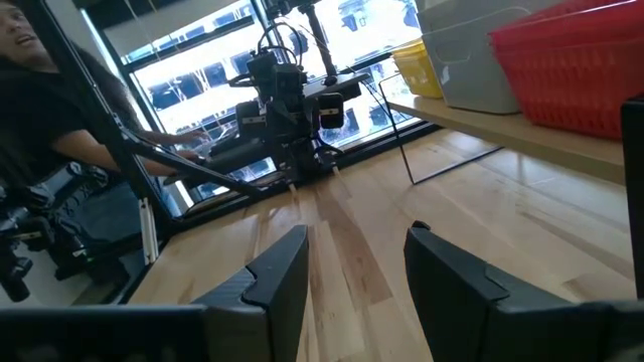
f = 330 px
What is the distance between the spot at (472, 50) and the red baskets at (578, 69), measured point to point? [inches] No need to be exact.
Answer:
4 inches
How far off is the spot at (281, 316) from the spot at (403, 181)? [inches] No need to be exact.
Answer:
21 inches
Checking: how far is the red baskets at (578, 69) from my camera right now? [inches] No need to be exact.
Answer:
7 inches
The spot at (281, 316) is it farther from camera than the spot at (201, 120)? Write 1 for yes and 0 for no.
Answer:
0
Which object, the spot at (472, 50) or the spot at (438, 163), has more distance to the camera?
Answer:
the spot at (438, 163)
